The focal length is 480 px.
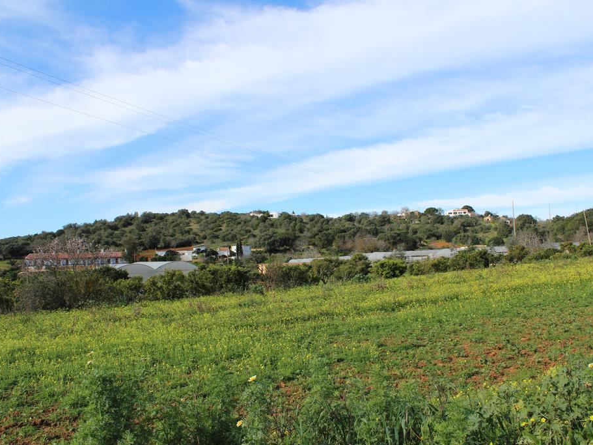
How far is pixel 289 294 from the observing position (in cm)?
1739

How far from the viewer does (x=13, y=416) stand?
215 inches

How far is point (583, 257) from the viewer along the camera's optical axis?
101 feet

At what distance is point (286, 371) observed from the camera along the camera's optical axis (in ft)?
21.7

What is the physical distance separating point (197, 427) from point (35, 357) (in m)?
5.81

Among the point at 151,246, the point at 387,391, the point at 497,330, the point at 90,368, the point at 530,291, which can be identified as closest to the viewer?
the point at 387,391

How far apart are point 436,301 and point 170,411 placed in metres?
11.3

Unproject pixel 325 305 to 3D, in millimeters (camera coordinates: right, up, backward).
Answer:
(825, -2350, -13522)

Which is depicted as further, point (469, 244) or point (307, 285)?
point (469, 244)

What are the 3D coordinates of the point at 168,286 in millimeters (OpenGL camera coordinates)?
(-5377, -2680, -20085)

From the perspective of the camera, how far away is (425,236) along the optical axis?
68764 millimetres

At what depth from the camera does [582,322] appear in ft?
30.4

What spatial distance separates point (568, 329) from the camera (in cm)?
872

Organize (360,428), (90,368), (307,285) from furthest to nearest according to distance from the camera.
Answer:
(307,285) → (90,368) → (360,428)

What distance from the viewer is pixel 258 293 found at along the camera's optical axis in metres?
18.8

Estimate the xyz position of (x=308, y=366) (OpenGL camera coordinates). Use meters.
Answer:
(0.18, -2.04, -6.80)

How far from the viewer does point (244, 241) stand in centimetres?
5936

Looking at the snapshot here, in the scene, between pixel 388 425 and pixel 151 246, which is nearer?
pixel 388 425

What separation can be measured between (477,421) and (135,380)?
256 cm

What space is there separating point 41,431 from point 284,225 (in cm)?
6190

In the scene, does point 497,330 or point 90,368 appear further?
point 497,330

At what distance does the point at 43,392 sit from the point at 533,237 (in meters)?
49.2

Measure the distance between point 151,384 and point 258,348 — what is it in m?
2.19
